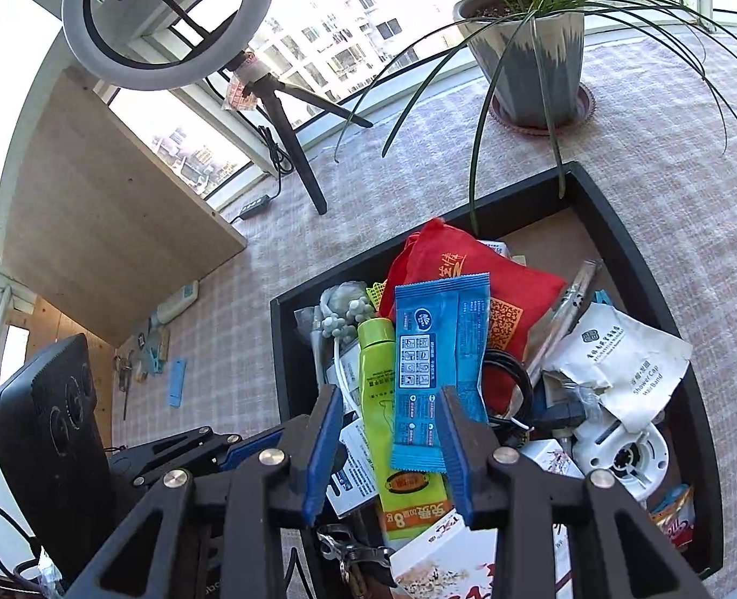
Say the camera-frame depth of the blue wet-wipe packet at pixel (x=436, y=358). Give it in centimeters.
It's about 18.4 centimeters away.
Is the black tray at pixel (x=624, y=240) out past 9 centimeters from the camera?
yep
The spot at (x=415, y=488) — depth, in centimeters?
17.7 centimeters, roughly.
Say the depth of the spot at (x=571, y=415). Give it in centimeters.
That's 15.6 centimeters.
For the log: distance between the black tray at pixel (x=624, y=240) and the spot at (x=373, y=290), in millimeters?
Close to 196 millimeters.
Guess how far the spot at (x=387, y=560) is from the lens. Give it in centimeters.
17.4 centimeters.
